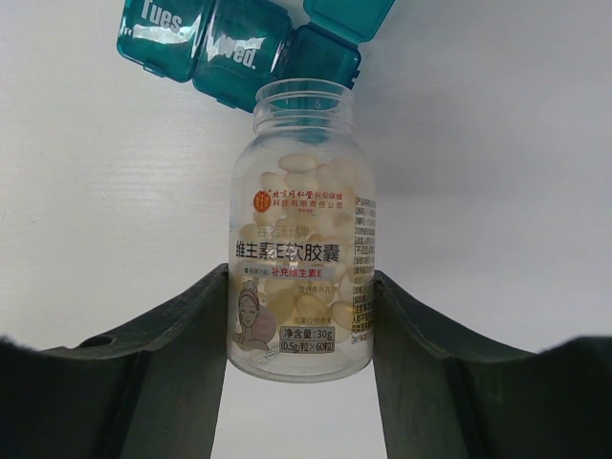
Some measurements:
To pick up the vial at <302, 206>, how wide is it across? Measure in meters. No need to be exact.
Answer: about 0.05m
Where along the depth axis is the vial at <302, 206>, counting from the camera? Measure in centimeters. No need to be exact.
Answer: about 11cm
